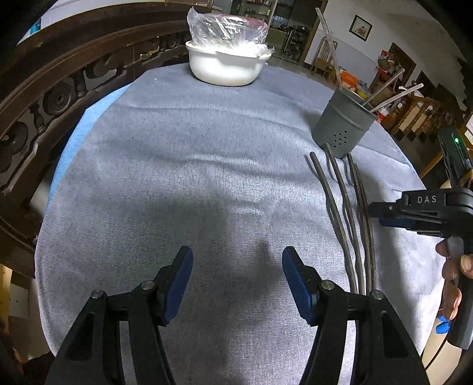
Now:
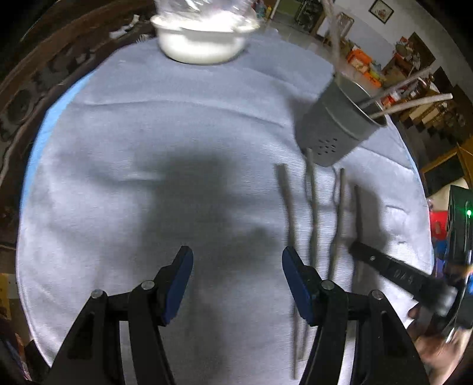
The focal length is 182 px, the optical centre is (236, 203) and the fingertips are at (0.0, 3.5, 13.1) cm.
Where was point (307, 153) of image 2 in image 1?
[325, 147]
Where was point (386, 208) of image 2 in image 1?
[392, 191]
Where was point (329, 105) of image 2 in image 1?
[338, 106]
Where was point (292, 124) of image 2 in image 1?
[309, 129]
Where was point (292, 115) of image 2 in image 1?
[307, 124]
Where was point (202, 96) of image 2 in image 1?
[235, 107]
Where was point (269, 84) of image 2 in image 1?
[285, 102]
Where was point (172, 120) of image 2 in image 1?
[216, 123]
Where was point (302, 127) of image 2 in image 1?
[318, 129]
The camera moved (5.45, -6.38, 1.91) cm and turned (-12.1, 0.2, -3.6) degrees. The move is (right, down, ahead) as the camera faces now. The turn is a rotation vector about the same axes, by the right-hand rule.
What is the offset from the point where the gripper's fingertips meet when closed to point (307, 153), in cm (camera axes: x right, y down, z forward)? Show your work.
Same point in image 1: (325, 147)
Lens distortion: too large to triangulate
Estimated depth ≈ 20.1 cm
Right of the camera ≈ 8.5 cm
Down from the camera ≈ -6.0 cm
Offset = (right, down, depth) − fingertips = (8.5, -6.0, 20.1) − (0.0, 3.5, 13.1) = (8.5, -9.5, 7.0) cm
Between the fingers? no
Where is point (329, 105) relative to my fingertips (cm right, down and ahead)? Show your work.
Same point in image 1: (338, 106)
Lens distortion: too large to triangulate
Estimated depth ≈ 14.6 cm
Right of the camera ≈ 9.4 cm
Down from the camera ≈ -9.9 cm
Offset = (right, down, depth) − fingertips = (9.4, -9.9, 14.6) − (0.0, 3.5, 13.1) = (9.4, -13.4, 1.5) cm
Between the fingers? no
